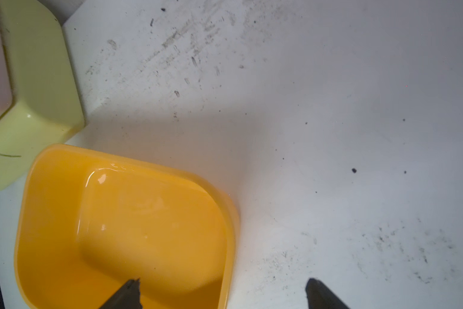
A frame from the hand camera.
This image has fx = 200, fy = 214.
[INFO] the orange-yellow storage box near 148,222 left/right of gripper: left
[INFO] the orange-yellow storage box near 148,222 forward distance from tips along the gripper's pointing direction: 12.8 cm
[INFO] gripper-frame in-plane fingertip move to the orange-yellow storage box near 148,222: left by 8.6 cm / down by 6.4 cm
